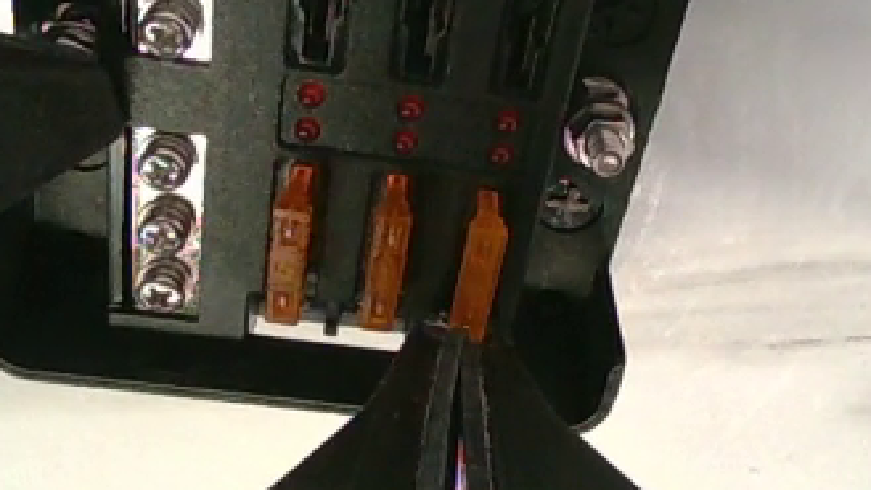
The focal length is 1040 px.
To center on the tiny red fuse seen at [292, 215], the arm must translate left.
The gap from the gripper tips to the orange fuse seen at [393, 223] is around 2.6 centimetres.
